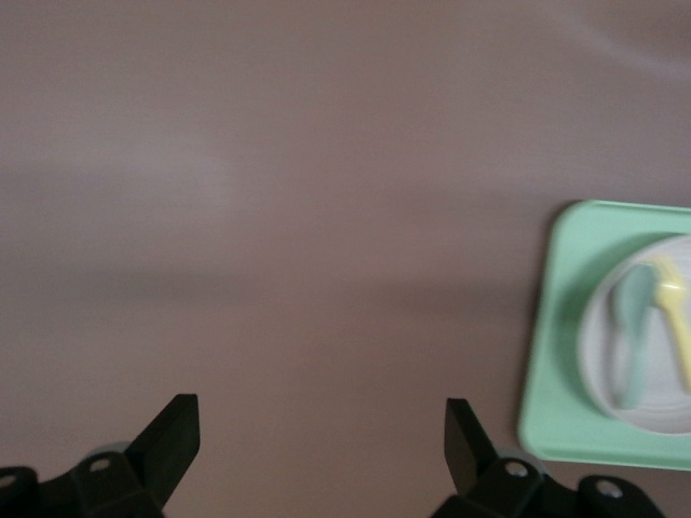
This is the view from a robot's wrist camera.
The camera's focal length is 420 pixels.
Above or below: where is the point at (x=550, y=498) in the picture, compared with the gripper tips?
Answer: Below
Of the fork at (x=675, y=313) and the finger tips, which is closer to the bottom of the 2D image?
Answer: The finger tips
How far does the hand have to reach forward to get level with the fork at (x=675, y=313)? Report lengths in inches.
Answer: 9 in
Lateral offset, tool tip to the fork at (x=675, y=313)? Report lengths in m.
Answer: Right 0.32 m
